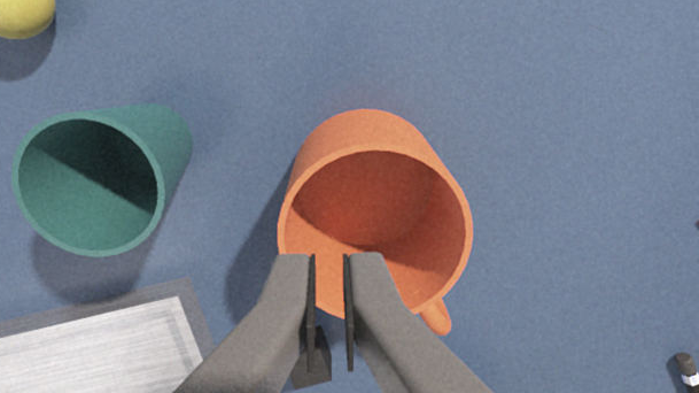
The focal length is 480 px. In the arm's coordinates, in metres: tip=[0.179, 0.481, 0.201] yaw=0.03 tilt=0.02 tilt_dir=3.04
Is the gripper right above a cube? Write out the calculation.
Cube: at (319, 363)
Spot straight below the gripper: (333, 115)
Error right in the image ≈ -0.009 m
Error up in the image ≈ -0.153 m
Image right, in the arm's axes = (cos(yaw), sin(yaw)) = (cos(0.03), sin(0.03)) = (1.000, 0.030)
Image up, in the arm's axes = (-sin(yaw), cos(yaw)) = (-0.030, 1.000)
Move = error right * image right + error up * image up = -0.009 * (1.000, 0.030) + (-0.153) * (-0.030, 1.000) = (-0.004, -0.153) m
Goal = tip + move = (0.179, 0.481) + (-0.004, -0.153) = (0.175, 0.328) m
Distance to move = sqrt((-0.004)^2 + (-0.153)^2) = 0.153 m
Lined up (within 0.02 m)? 0.153 >= 0.02, so no
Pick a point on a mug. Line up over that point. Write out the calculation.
Mug: at (377, 210)
Spot straight below the gripper: (333, 115)
Error right in the image ≈ 0.027 m
Error up in the image ≈ -0.059 m
Image right, in the arm's axes = (cos(yaw), sin(yaw)) = (cos(0.03), sin(0.03)) = (1.000, 0.030)
Image up, in the arm's axes = (-sin(yaw), cos(yaw)) = (-0.030, 1.000)
Move = error right * image right + error up * image up = 0.027 * (1.000, 0.030) + (-0.059) * (-0.030, 1.000) = (0.029, -0.058) m
Goal = tip + move = (0.179, 0.481) + (0.029, -0.058) = (0.208, 0.423) m
Distance to move = sqrt(0.029^2 + (-0.058)^2) = 0.065 m
Lined up to begin with (within 0.02 m)? 0.065 >= 0.02, so no
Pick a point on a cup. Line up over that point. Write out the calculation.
Cup: at (100, 175)
Spot straight below the gripper: (333, 115)
Error right in the image ≈ -0.129 m
Error up in the image ≈ -0.028 m
Image right, in the arm's axes = (cos(yaw), sin(yaw)) = (cos(0.03), sin(0.03)) = (1.000, 0.030)
Image up, in the arm's axes = (-sin(yaw), cos(yaw)) = (-0.030, 1.000)
Move = error right * image right + error up * image up = -0.129 * (1.000, 0.030) + (-0.028) * (-0.030, 1.000) = (-0.128, -0.032) m
Goal = tip + move = (0.179, 0.481) + (-0.128, -0.032) = (0.051, 0.449) m
Distance to move = sqrt((-0.128)^2 + (-0.032)^2) = 0.132 m
Lined up to begin with (within 0.02 m)? 0.132 >= 0.02, so no
